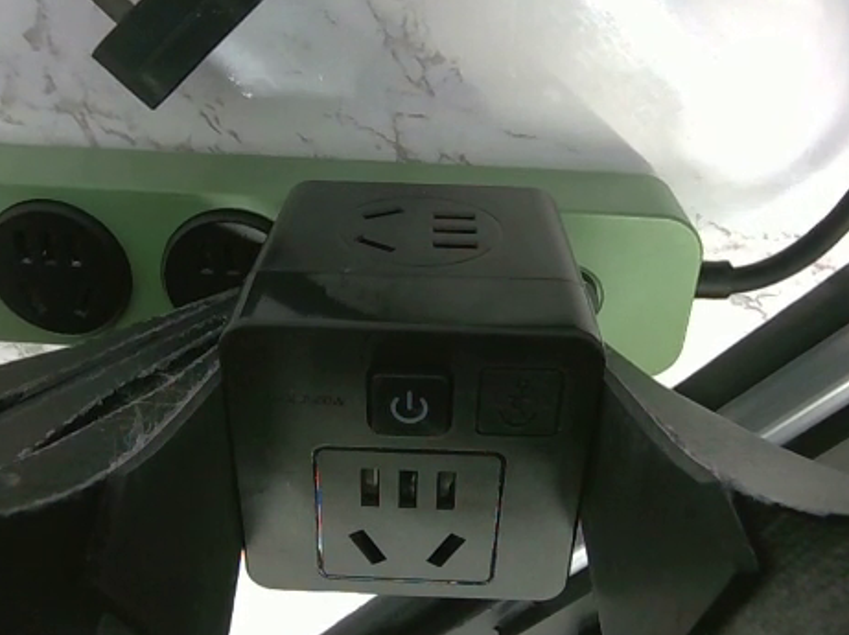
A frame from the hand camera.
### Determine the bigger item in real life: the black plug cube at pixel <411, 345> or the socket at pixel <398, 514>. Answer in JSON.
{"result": "black plug cube"}

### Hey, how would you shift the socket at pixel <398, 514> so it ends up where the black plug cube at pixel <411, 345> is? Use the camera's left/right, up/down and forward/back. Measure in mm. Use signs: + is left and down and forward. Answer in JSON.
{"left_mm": -2, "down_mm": -31, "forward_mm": -13}

